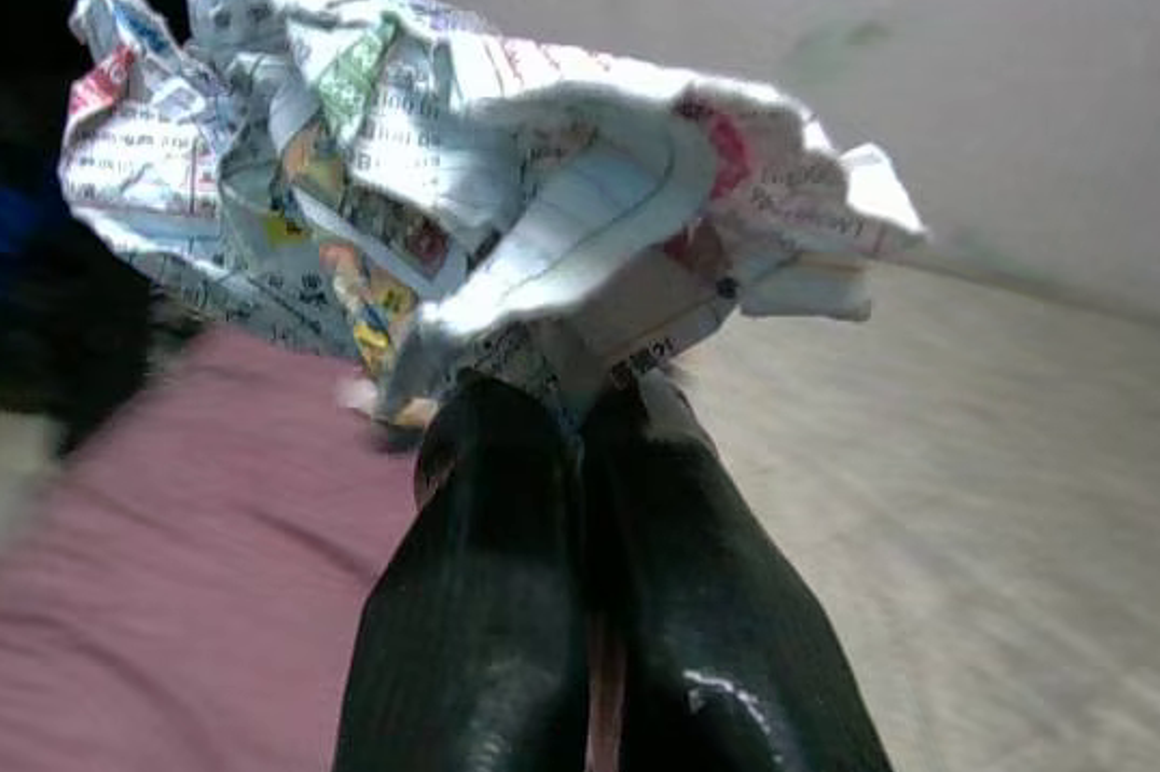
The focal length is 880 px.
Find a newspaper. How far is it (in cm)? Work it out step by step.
Position in the image: (369, 177)
Opposite edges: (411, 399), (525, 39)
Size in pixels = sqrt((525 - 411)^2 + (399 - 39)^2) = 378 px
Physical size: about 3.4 cm
Depth = focal length * physical size / size in pixels = 880 * 3.4 / 378 = 7.9 cm
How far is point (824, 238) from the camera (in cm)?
7.0
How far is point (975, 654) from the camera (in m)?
0.579
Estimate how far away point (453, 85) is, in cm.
7.8
